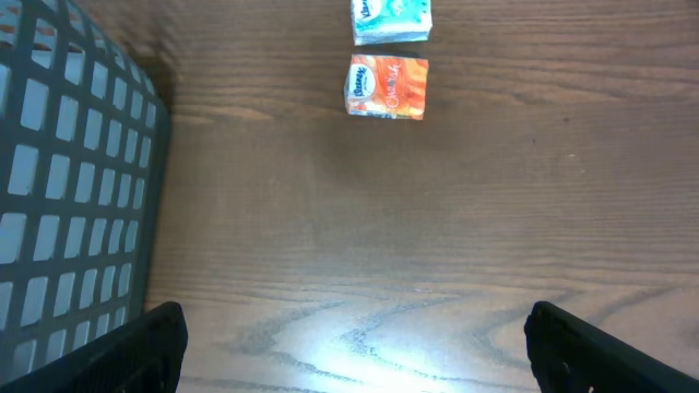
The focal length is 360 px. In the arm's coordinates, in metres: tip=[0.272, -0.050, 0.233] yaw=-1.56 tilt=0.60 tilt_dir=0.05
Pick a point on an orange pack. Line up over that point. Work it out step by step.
Orange pack: pixel (387, 78)
Where the gripper would land: (357, 269)
Gap right in the image ≈ 0.027 m
Gap up in the image ≈ 0.177 m
Image right, in the arm's axes = (cos(yaw), sin(yaw)) = (cos(-1.56), sin(-1.56)) = (0.011, -1.000)
Image up, in the arm's axes = (-sin(yaw), cos(yaw)) = (1.000, 0.011)
Move = gap right × image right + gap up × image up = 0.027 × (0.011, -1.000) + 0.177 × (1.000, 0.011) = (0.177, -0.025) m
Goal = tip + move = (0.272, -0.050) + (0.177, -0.025) = (0.449, -0.075) m
Length of the move = √(0.177² + (-0.025)²) = 0.179 m
Lined up before moving (within 0.02 m)? 0.179 ≥ 0.02, so no
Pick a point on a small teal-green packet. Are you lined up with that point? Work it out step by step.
Small teal-green packet: pixel (389, 21)
Where the gripper would land: (357, 269)
Gap right in the image ≈ 0.030 m
Gap up in the image ≈ 0.232 m
Image right, in the arm's axes = (cos(yaw), sin(yaw)) = (cos(-1.56), sin(-1.56)) = (0.011, -1.000)
Image up, in the arm's axes = (-sin(yaw), cos(yaw)) = (1.000, 0.011)
Move = gap right × image right + gap up × image up = 0.030 × (0.011, -1.000) + 0.232 × (1.000, 0.011) = (0.232, -0.027) m
Goal = tip + move = (0.272, -0.050) + (0.232, -0.027) = (0.504, -0.077) m
Length of the move = √(0.232² + (-0.027)²) = 0.234 m
Lined up (within 0.02 m)? 0.234 ≥ 0.02, so no
